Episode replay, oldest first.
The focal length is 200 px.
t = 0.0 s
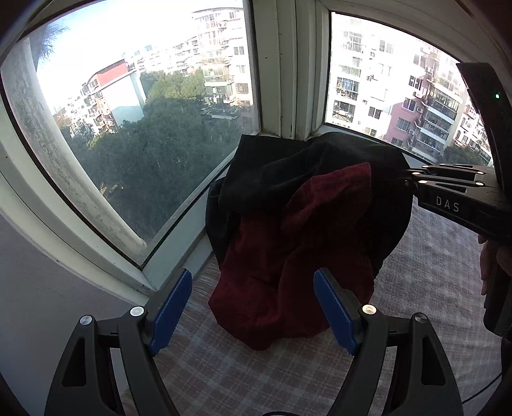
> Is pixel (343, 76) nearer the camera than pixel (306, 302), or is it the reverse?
Pixel (306, 302)
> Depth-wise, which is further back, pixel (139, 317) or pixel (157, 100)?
Pixel (157, 100)
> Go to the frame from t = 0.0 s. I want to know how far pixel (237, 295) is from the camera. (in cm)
19.6 centimeters
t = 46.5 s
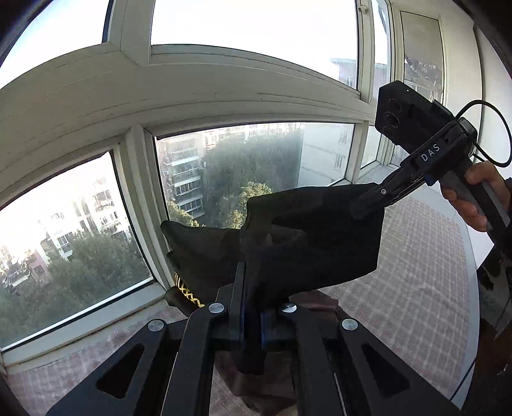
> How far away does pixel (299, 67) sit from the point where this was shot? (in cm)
34.8 centimeters
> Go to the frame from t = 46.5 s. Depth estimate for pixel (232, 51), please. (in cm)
23.8 centimeters
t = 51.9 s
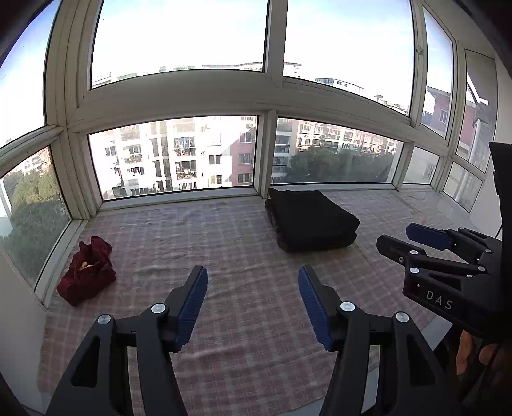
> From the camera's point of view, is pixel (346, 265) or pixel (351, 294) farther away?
Pixel (346, 265)
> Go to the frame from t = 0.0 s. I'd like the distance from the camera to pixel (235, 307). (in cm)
18.4 centimeters
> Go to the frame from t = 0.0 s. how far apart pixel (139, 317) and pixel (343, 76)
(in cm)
46.8 centimeters
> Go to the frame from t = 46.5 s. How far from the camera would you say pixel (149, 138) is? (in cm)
22.8 centimeters
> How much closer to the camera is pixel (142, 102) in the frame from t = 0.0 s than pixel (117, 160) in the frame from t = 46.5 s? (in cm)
8.1 centimeters
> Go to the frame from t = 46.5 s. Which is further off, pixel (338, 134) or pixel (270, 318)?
Pixel (338, 134)
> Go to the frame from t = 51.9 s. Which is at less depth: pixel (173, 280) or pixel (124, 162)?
Pixel (173, 280)
